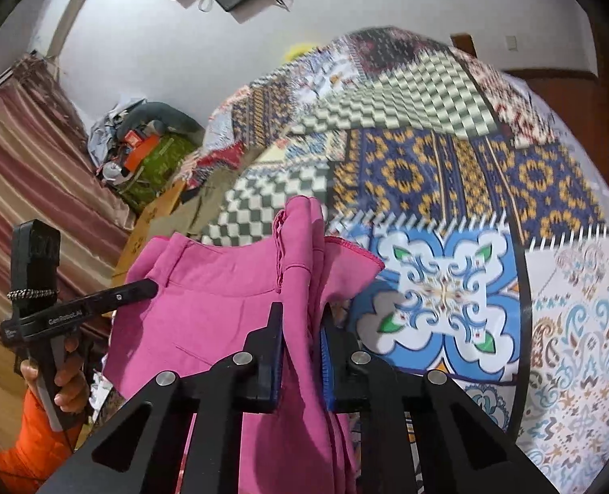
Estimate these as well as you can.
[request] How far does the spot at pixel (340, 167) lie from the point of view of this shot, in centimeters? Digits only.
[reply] 24
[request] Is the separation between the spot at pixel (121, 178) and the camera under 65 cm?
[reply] no
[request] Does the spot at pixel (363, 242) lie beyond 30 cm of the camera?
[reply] no
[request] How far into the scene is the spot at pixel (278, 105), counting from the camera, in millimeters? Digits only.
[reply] 550
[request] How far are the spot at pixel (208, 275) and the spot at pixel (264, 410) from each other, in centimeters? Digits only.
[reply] 15
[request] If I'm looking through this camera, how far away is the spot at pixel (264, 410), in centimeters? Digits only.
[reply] 6
